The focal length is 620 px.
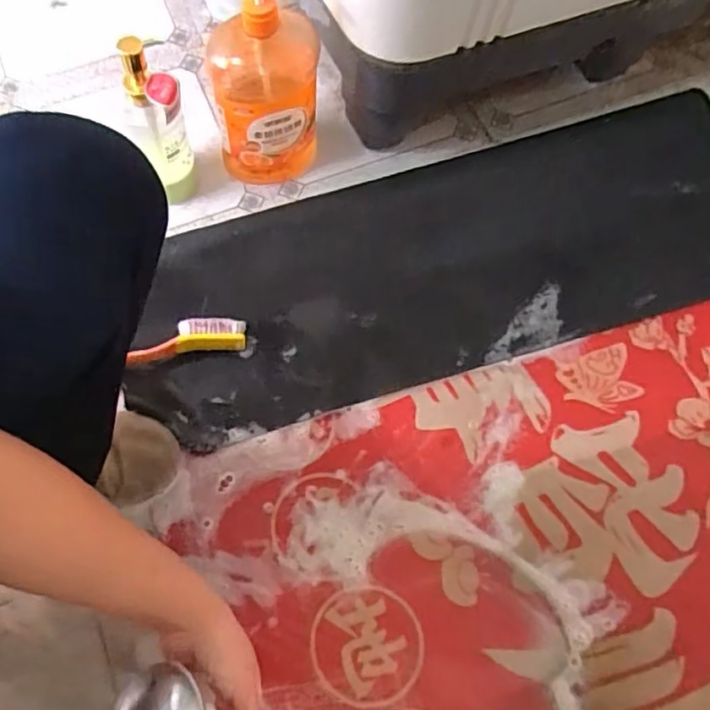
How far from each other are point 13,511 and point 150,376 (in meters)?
0.36

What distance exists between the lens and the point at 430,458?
677mm

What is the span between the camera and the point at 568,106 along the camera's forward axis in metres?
0.87

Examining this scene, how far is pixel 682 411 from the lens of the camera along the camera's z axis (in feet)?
2.38

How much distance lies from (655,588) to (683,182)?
1.586 feet

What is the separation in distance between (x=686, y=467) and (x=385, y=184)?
1.496 feet

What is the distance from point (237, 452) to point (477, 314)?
12.36 inches

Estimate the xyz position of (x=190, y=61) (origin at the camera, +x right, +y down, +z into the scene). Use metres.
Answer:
(-0.234, -0.413, 0.847)

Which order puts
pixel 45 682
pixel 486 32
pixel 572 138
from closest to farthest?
pixel 45 682 < pixel 486 32 < pixel 572 138

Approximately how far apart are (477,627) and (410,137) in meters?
0.57

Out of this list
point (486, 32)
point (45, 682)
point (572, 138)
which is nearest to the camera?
point (45, 682)

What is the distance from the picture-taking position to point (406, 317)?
0.73m

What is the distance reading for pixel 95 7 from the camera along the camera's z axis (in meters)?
0.90

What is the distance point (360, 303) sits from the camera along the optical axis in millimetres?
725

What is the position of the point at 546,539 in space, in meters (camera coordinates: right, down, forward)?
(0.189, 0.187, 0.656)

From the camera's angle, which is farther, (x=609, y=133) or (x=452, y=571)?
(x=609, y=133)

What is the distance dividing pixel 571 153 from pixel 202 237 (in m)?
0.46

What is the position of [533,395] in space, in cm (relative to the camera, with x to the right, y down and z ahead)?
(19.4, 4.5, 71.6)

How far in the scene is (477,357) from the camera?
0.72m

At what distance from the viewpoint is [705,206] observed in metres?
0.81

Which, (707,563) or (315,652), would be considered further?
(707,563)

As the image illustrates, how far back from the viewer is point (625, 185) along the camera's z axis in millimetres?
782
